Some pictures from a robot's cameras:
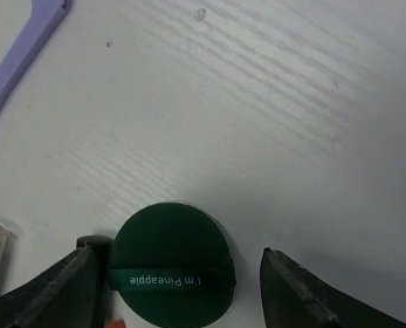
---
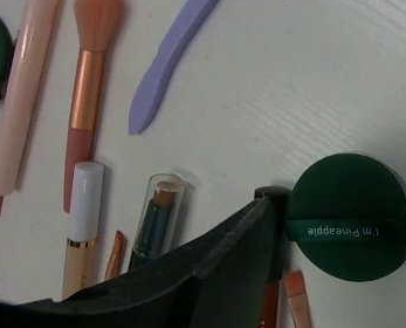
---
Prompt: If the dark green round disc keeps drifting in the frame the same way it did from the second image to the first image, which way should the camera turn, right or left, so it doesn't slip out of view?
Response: left

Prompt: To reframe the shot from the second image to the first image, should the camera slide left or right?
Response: right

